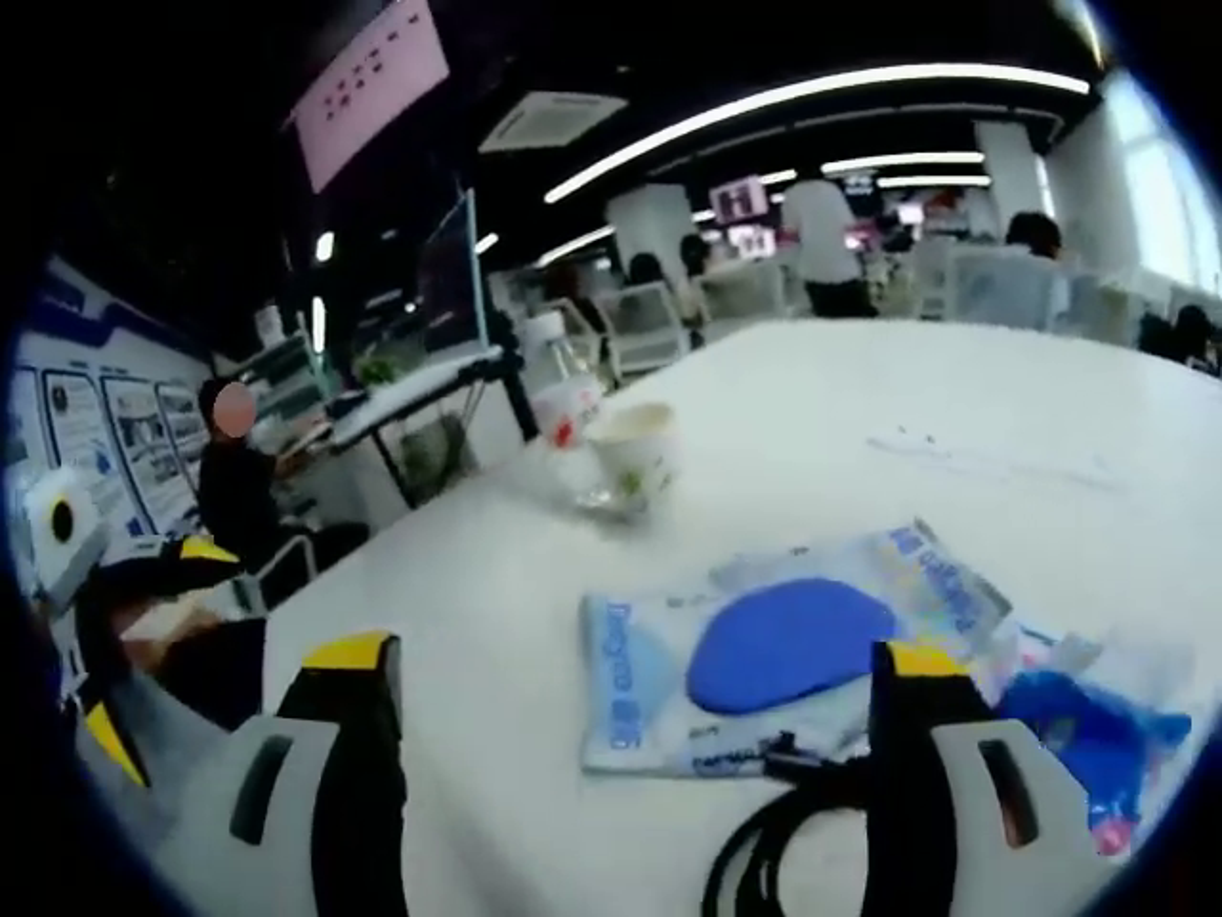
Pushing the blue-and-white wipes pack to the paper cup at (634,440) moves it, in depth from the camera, farther
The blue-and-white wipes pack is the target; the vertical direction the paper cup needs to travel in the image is down.
